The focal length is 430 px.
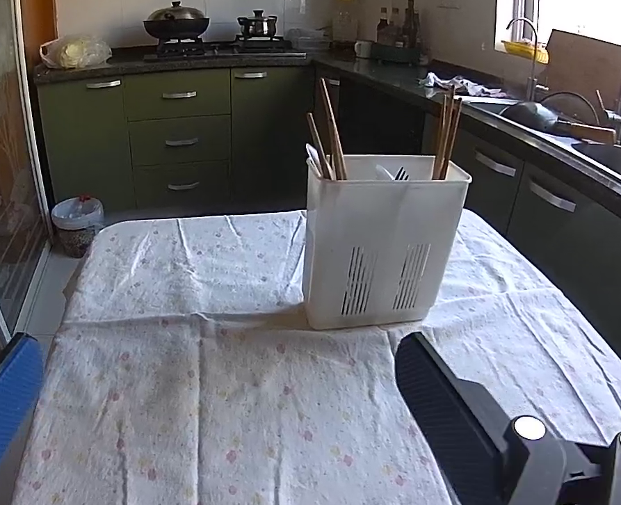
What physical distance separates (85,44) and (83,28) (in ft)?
1.552

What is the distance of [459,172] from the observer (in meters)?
0.388

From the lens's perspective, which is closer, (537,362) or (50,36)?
(537,362)

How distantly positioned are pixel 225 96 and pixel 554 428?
1.837 m

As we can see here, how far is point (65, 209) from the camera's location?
1.731 meters

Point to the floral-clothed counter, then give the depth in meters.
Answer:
[235, 459], 0.290 meters

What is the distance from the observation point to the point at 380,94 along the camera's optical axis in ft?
4.583

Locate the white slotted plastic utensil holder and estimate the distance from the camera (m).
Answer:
(381, 243), 0.380 m

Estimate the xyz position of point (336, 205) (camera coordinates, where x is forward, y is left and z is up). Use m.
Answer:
(0.349, -0.021, 0.038)

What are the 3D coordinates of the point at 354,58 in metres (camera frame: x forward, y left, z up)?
(1.986, -0.252, 0.951)

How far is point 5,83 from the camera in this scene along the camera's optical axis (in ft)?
3.947

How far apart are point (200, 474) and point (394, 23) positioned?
214.0 cm

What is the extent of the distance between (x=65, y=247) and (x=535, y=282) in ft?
6.094

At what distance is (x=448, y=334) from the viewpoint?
0.426 m

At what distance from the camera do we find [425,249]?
0.394m

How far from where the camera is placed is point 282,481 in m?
0.279

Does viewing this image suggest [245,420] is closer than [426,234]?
Yes

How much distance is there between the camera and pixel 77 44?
153.4 cm
